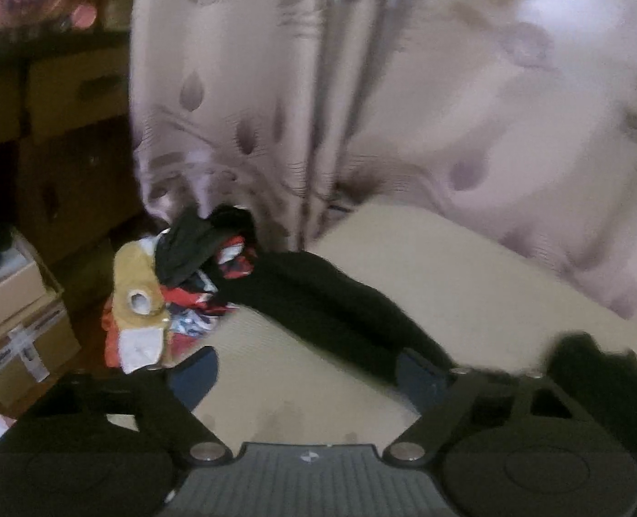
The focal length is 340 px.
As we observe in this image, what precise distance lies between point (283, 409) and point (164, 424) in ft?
0.52

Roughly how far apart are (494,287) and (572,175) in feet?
0.81

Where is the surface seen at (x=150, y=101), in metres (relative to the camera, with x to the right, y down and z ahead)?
(-0.324, -0.308, 0.559)

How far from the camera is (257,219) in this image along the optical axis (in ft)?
2.30

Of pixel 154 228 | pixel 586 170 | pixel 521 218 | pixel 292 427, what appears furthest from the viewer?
pixel 154 228

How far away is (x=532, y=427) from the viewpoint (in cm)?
5.8

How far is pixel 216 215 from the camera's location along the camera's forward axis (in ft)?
2.33

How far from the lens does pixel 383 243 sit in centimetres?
42.6

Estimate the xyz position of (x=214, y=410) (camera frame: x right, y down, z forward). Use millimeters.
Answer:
(-66, 97, 197)

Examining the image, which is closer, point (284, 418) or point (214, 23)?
point (284, 418)

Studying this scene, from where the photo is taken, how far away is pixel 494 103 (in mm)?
434

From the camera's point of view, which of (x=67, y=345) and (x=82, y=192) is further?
(x=67, y=345)

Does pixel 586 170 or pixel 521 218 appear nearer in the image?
pixel 586 170

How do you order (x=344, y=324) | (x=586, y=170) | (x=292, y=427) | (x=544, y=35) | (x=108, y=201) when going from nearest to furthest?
(x=292, y=427) < (x=344, y=324) < (x=544, y=35) < (x=586, y=170) < (x=108, y=201)

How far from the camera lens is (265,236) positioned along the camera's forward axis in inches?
27.69

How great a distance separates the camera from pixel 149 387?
8.0cm

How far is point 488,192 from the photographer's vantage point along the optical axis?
509mm

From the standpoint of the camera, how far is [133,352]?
589mm

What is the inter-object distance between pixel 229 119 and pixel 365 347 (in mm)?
546

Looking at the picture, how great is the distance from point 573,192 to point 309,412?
514 mm

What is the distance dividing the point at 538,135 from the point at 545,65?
0.377 ft

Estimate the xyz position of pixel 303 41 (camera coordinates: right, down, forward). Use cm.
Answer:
(-2.0, -32.0, 43.3)

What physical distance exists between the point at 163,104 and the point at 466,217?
60.9 centimetres
